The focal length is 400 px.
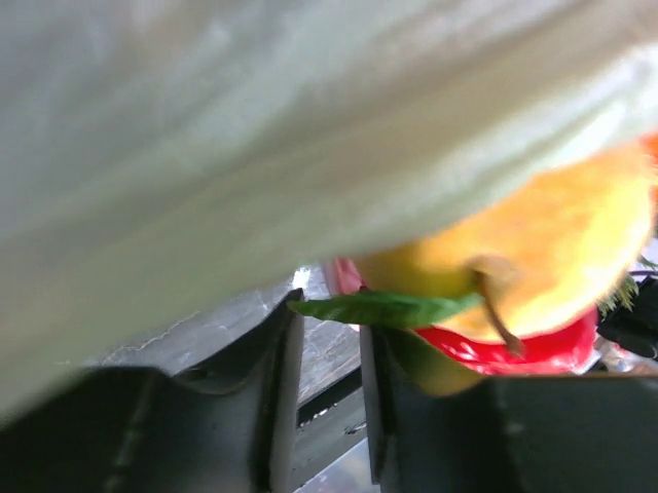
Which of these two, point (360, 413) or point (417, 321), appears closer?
point (417, 321)

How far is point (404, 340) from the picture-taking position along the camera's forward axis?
0.310ft

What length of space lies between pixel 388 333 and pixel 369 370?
0.03 metres

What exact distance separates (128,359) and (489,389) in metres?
0.13

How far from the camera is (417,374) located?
7.3 centimetres

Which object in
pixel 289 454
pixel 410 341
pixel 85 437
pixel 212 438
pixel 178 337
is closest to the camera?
pixel 85 437

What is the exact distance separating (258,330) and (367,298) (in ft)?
0.10

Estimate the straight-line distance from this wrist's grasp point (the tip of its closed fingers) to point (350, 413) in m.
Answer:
0.20

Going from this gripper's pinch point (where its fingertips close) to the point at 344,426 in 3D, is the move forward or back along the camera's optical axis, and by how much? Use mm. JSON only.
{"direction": "forward", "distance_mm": 179}

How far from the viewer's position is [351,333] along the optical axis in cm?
23.4

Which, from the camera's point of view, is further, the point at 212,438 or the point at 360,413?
the point at 360,413

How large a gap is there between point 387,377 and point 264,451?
2.8cm

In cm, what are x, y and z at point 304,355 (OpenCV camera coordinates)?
(-1.6, 5.8, 21.5)

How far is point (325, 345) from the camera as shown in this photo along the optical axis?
22.3cm

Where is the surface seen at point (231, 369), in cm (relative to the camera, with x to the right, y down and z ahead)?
(-2.0, 2.3, 7.7)

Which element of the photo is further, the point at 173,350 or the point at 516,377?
the point at 173,350

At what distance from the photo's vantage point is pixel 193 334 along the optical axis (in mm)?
149

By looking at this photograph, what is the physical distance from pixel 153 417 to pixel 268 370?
45 millimetres

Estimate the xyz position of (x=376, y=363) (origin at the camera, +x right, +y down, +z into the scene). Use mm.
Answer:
(10, 29, 100)

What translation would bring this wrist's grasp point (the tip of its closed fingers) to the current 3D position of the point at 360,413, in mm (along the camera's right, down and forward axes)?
(23, 119, 184)

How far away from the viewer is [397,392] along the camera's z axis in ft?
0.24

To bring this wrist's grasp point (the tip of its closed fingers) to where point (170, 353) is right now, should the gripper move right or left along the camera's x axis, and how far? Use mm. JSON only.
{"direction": "left", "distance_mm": 59}

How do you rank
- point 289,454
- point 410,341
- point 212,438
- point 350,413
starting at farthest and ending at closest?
point 350,413 > point 289,454 > point 410,341 > point 212,438

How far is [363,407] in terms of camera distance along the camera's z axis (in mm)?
329

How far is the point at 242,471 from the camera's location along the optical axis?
2.59 inches

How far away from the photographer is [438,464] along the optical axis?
55 millimetres
